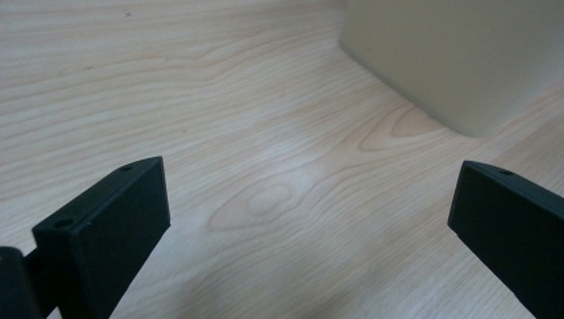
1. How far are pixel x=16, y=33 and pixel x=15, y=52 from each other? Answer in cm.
2.3 cm.
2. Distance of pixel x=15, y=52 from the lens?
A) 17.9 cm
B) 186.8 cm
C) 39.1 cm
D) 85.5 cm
A)
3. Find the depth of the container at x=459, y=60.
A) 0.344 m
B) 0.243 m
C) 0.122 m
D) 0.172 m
D)
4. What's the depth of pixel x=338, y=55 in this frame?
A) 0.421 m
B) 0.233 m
B)
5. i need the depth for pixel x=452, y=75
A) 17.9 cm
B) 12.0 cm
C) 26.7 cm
A)
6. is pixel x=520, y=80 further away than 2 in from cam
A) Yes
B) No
A)
